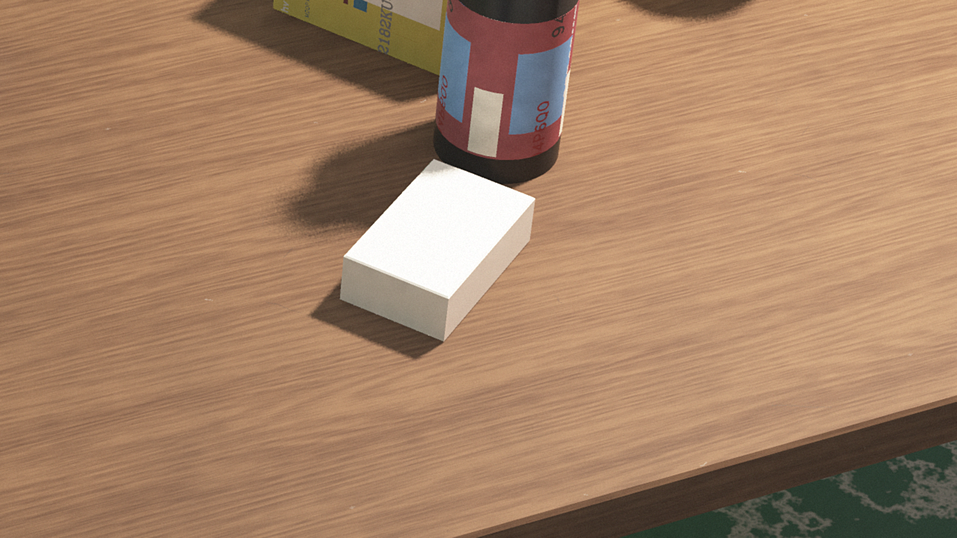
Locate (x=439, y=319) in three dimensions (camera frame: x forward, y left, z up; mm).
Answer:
(1436, 18, -23)

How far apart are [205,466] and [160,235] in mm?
161

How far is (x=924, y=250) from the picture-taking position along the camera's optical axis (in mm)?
1530

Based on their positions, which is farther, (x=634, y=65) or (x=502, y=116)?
(x=634, y=65)

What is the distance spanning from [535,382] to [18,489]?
0.796ft

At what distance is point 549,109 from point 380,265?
0.452 ft

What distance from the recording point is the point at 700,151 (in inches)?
62.04

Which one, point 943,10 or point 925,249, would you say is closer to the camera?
point 925,249

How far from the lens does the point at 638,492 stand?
1380 millimetres

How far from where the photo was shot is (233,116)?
1562 mm

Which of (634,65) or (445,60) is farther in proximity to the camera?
(634,65)

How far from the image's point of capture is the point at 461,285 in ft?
4.712

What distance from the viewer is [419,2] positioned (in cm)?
158.5

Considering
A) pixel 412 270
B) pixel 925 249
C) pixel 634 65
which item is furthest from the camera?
pixel 634 65

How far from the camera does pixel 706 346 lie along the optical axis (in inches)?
57.40

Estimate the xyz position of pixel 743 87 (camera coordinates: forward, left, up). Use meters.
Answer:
(1.622, -0.137, 0.094)

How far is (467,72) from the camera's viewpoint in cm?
150.5

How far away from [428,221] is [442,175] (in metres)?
0.036

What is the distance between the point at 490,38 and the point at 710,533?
1.013m

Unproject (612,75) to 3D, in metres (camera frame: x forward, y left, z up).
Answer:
(1.619, -0.069, 0.100)

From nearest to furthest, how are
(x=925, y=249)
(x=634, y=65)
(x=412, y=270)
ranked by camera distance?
(x=412, y=270) < (x=925, y=249) < (x=634, y=65)

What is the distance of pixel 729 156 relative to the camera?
1.575m
